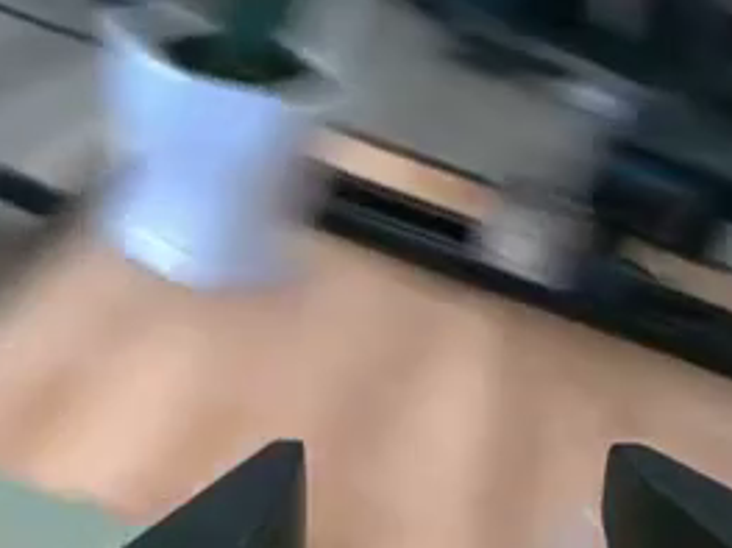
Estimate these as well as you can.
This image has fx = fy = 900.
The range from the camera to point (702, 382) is 667 millimeters.
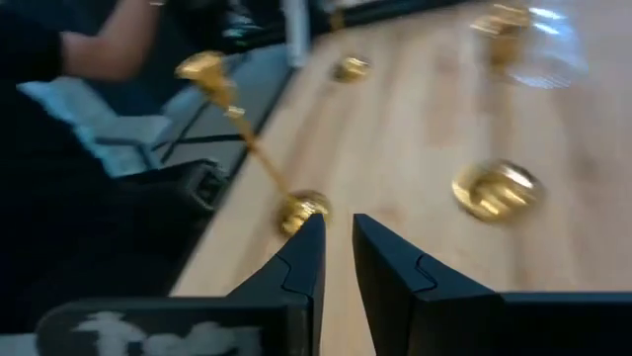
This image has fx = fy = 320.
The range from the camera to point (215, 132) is 2254 millimeters.
